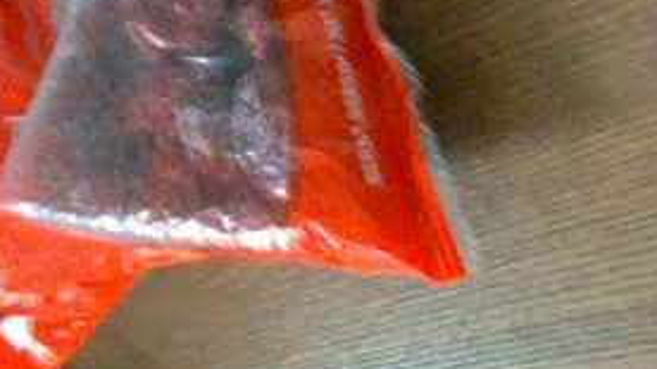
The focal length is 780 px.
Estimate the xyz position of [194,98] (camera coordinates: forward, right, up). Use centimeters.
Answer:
(15.3, -2.5, 1.6)

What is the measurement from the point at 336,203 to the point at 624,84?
5.8 cm

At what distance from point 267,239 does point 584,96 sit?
0.07 metres

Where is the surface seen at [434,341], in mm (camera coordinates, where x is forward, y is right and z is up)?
(176, 25, -36)

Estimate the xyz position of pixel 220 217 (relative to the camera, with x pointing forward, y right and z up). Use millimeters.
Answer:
(147, -20, -6)

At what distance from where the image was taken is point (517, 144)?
155mm

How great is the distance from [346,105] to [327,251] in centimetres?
2.6

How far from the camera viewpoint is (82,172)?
168mm

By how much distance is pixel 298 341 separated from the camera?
20.2cm

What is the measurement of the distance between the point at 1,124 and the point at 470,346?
12.8 cm

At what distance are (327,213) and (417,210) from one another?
1.6 centimetres

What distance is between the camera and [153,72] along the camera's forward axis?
159 mm

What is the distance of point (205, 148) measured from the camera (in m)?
0.15

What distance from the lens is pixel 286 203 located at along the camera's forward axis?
13.9cm

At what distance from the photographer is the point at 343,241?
5.27 inches

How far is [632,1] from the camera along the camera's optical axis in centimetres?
13.6

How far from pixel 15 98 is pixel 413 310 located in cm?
11.2

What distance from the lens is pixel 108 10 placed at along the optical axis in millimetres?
166
